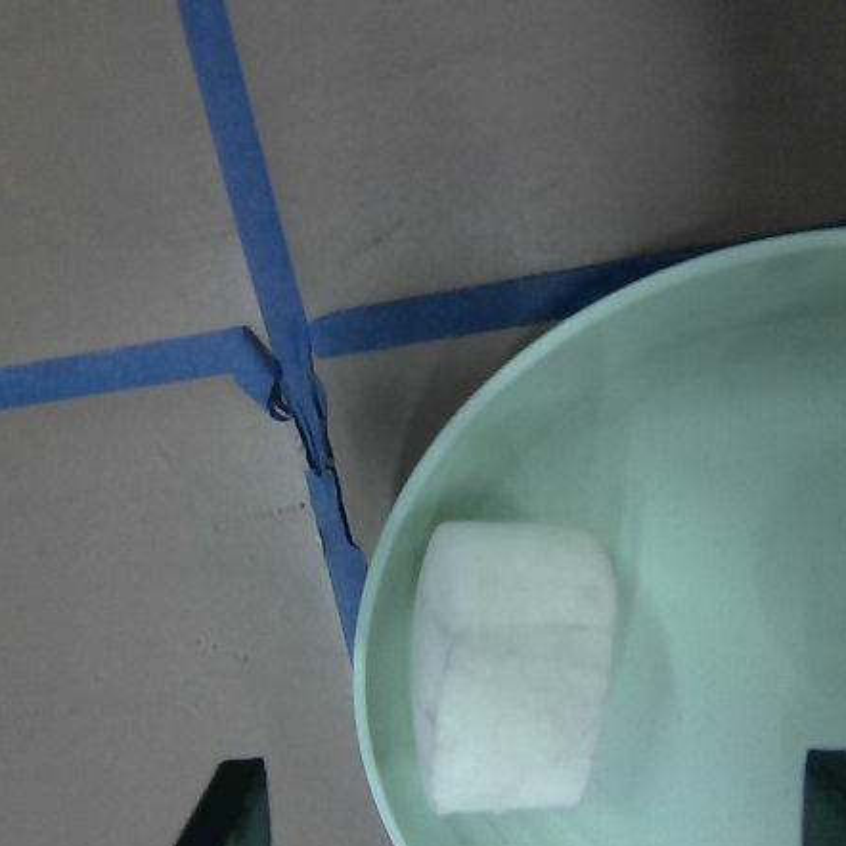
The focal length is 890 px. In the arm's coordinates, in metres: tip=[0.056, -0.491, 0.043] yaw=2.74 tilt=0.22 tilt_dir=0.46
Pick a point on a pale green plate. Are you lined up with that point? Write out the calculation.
Pale green plate: at (797, 429)
Spot straight below the gripper: (532, 756)
Gap right in the picture ≈ 0.052 m
Gap up in the picture ≈ 0.055 m
Picture right, in the arm's axes = (cos(yaw), sin(yaw)) = (cos(2.74), sin(2.74)) = (-0.920, 0.391)
Picture up, in the arm's axes = (-sin(yaw), cos(yaw)) = (-0.391, -0.920)
Move = gap right * picture right + gap up * picture up = 0.052 * (-0.920, 0.391) + 0.055 * (-0.391, -0.920) = (-0.069, -0.030) m
New position = tip + move = (0.056, -0.491) + (-0.069, -0.030) = (-0.013, -0.521) m
Distance to move = sqrt((-0.069)^2 + (-0.030)^2) = 0.075 m
Lined up (within 0.02 m)? 0.075 >= 0.02, so no
